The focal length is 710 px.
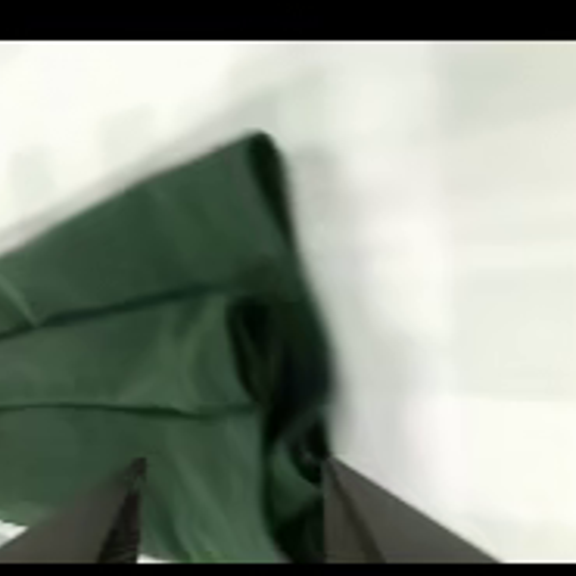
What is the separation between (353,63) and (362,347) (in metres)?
0.092

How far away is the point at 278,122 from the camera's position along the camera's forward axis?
0.813 ft

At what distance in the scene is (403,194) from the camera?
0.225 metres

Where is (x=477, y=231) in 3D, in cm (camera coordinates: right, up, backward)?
(5.4, 1.6, -21.3)

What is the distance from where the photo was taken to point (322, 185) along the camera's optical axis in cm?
24.3

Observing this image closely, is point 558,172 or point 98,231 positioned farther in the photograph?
point 98,231

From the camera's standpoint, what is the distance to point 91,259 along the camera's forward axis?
31.8cm

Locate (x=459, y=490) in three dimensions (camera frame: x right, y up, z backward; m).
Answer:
(0.057, -0.068, -0.240)

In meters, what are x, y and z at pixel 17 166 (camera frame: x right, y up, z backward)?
(-0.138, 0.062, -0.360)

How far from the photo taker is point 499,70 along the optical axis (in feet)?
0.649

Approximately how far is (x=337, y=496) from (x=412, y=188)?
0.098 m

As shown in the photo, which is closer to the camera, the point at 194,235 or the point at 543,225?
the point at 543,225

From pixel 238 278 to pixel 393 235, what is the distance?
68 mm

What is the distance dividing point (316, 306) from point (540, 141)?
0.095 m

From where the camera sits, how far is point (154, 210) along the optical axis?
28.6 cm

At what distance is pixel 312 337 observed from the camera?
26.2 centimetres

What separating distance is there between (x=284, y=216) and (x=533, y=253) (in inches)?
3.42

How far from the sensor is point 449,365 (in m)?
0.230

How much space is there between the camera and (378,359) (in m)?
0.248

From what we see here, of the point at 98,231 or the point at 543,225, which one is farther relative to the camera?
the point at 98,231

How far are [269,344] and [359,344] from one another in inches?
1.43
